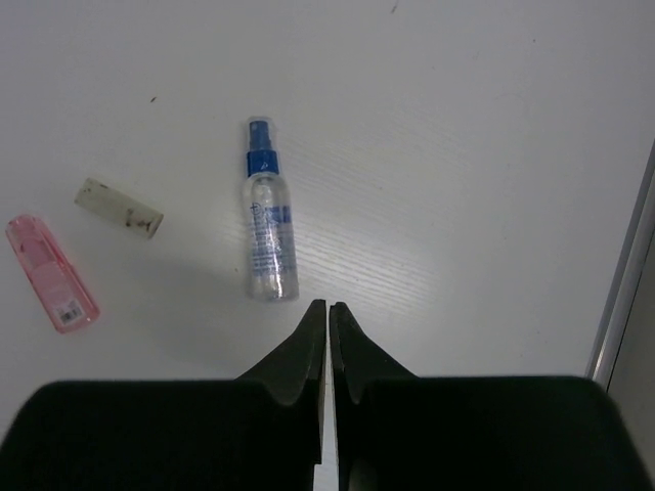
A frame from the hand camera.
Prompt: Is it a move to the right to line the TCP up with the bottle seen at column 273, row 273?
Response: No

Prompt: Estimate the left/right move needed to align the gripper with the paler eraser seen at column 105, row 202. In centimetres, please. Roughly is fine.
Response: From here, 15 cm to the left.

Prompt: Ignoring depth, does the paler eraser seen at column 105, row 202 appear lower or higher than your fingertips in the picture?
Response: The paler eraser seen at column 105, row 202 is higher in the picture.

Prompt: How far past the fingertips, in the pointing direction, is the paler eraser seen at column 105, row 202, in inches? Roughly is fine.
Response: Still 5 in.

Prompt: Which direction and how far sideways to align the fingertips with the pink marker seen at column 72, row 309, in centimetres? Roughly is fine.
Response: Close to 17 cm to the left.

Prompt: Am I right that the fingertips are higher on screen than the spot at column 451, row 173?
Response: No.

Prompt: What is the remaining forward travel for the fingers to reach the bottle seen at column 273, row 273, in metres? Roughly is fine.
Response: 0.09 m along the approach axis.

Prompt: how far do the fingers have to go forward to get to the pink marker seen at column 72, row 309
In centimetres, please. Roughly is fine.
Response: I'd say 7 cm.

